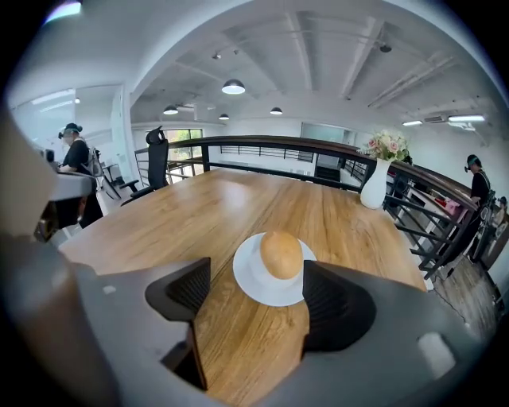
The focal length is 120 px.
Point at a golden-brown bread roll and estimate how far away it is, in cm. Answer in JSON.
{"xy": [281, 253], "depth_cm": 16.8}
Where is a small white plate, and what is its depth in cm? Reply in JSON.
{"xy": [253, 284], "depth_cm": 17.0}
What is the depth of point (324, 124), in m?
4.366
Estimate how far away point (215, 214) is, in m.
0.348
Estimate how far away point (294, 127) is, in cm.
493.2
